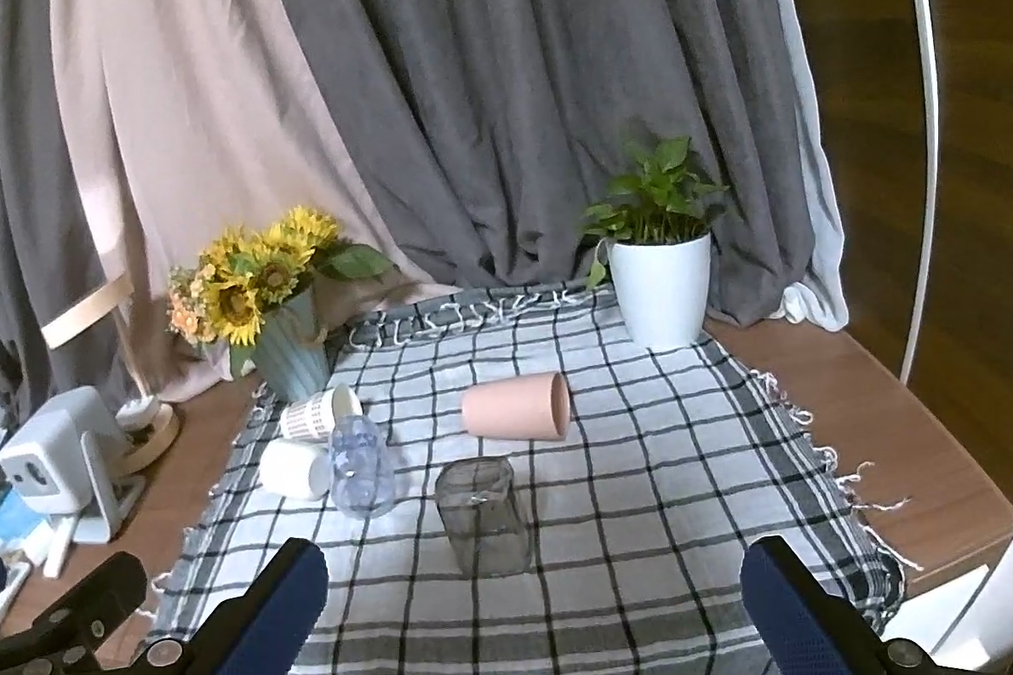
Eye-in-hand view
Question: Width of the white plant pot greater than 67 millimeters?
Answer: yes

Question: Camera-wise, the checked cloth or the white cup at pixel 310,420, which is closer?
Answer: It looks like the checked cloth is nearer.

Question: Need to know how long the pink cup at pixel 527,405 is before moving on. Answer in millimetres.
Answer: It comes to about 124 millimeters.

Question: Would a 40 millimeters slot accommodate the pink cup at pixel 527,405 widthwise?
Answer: no

Question: Roughly how far is the checked cloth at pixel 683,460 from the white cup at pixel 310,420 in the actual scene, in millimetres?
Answer: Roughly 446 millimeters in a straight line.

